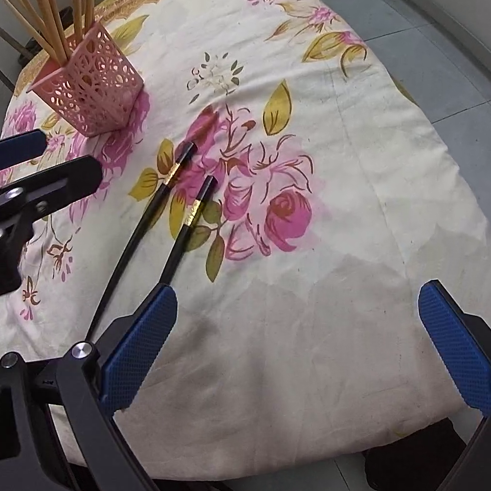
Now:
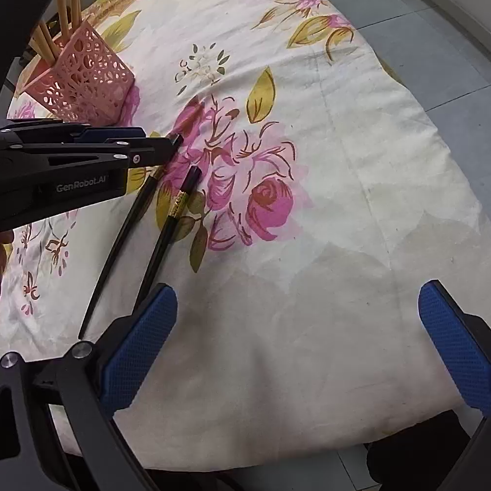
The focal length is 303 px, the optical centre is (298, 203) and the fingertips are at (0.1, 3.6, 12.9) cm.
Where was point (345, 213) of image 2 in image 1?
[362, 225]
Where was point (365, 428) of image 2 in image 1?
[380, 430]
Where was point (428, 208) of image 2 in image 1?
[440, 221]
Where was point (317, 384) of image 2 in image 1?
[335, 389]
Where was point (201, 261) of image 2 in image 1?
[218, 271]
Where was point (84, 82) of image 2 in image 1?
[94, 84]
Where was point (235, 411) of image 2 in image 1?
[252, 418]
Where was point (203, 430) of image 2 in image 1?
[218, 439]
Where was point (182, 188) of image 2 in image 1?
[197, 197]
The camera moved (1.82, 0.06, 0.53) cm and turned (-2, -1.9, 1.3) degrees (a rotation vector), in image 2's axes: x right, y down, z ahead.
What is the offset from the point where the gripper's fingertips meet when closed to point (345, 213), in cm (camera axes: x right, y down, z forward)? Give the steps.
Same point in image 1: (362, 225)
Lens distortion: small
Corrected for the turn = (362, 225) rotated by (2, 1.9, -1.3) degrees = (373, 213)
Parallax in x = 373 - 345 = 28 px
Pixels from centre = 373 - 298 = 75 px
Depth = (focal length × move right - pixels from centre × move ahead) / parallax = (303 × 1.82 - 75 × 0.53) / 28 = (551.46 - 39.75) / 28 = 511.71 / 28 = 18.3 cm
Right of the camera = (x - centre x) × depth / focal length = (345 - 298) × 18.3 / 303 = 2.8 cm
Down from the camera = (y - centre y) × depth / focal length = (213 - 203) × 18.3 / 303 = 0.6 cm
From the fingertips = (right, down, depth) - fingertips = (2.8, 0.6, 18.3) - (0.1, 3.6, 12.9) = (2.7, -3.0, 5.4) cm
Is that point where the fingertips would close? no
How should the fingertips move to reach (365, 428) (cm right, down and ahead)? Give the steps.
Same point in image 1: (380, 430)
Lens distortion: too large to triangulate
Estimated depth ≈ 13.2 cm
Right of the camera ≈ 3.7 cm
Down from the camera ≈ 12.7 cm
From the fingertips = (right, down, depth) - fingertips = (3.7, 12.7, 13.2) - (0.1, 3.6, 12.9) = (3.6, 9.1, 0.3) cm
Is that point where the fingertips would close? no
